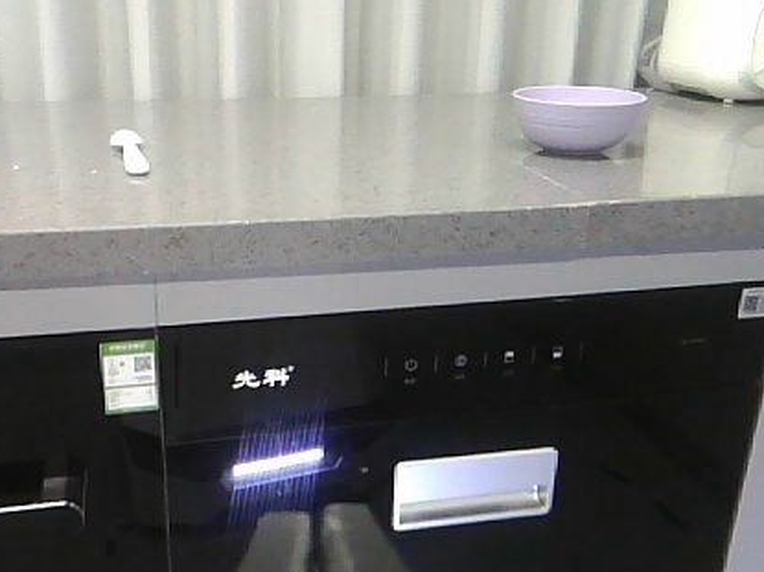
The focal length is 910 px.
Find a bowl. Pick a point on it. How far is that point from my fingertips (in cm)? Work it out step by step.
Where the fingertips would meet: pixel (311, 570), depth ≈ 12.0 cm
Bowl: pixel (573, 120), depth ≈ 91.4 cm
Ahead = object depth - fingertip depth = 91.4 - 12.0 = 79.4 cm
Right of the fingertips ≈ 26.2 cm
Down from the fingertips ≈ -25.1 cm
Straight-line distance = √(ahead² + right² + down²) = √(79.4² + 26.2² + (-25.1)²) = 87.3 cm
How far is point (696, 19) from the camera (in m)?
1.287
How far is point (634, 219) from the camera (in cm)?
79.8
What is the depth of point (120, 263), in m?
0.725
